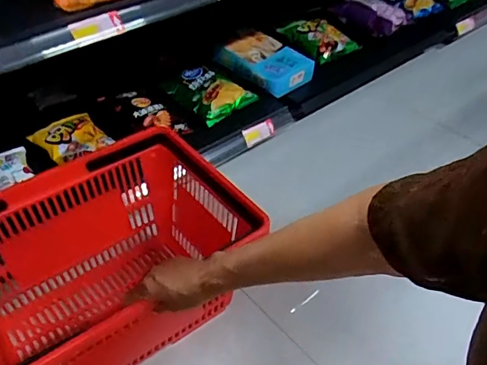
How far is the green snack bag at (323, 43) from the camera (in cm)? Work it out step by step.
Edges: (276, 30), (359, 49)
Real size ~ 24.3 cm
Size in the image = sqrt((359 - 276)**2 + (49 - 30)**2) = 85 px
Focal length ~ 460 px
Depth = focal length * real size / size in the image = 460 * 24.3 / 85 = 131.5 cm
